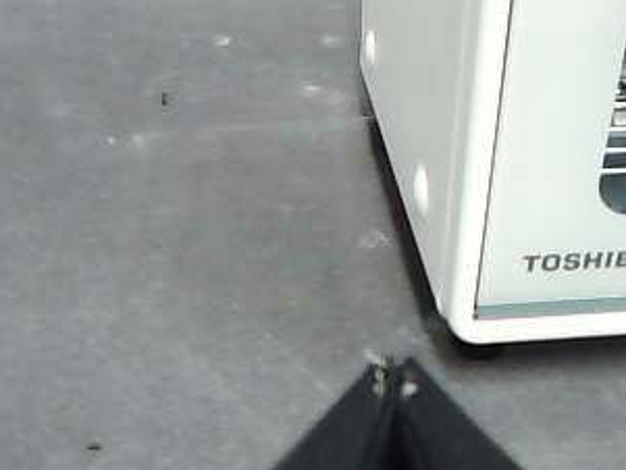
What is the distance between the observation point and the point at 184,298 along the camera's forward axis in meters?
0.346

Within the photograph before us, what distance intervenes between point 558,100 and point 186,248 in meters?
0.174

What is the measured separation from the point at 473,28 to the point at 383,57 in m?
0.137

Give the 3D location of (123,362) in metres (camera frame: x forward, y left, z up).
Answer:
(0.318, 0.061, -0.042)

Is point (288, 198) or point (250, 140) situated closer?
point (288, 198)

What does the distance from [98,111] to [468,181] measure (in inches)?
10.15

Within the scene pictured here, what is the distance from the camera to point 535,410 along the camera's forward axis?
0.982 ft

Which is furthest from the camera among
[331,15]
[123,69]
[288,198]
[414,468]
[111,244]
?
[331,15]

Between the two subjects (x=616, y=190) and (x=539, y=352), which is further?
(x=539, y=352)

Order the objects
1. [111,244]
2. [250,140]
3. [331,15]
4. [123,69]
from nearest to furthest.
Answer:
[111,244] → [250,140] → [123,69] → [331,15]

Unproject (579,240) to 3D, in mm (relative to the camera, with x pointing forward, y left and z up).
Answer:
(274, -79, -2)

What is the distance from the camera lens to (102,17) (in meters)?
0.573

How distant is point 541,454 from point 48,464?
144 millimetres

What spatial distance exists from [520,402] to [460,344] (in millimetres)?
32

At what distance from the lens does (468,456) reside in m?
0.099

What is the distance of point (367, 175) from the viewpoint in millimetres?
420

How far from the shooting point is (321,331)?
33.1cm

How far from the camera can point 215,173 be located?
0.420m

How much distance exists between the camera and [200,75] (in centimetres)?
50.6

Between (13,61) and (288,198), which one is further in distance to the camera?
(13,61)

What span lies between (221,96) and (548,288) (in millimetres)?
251

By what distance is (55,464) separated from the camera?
28.1cm

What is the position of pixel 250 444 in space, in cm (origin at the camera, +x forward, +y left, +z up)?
(28.8, 1.8, -6.2)
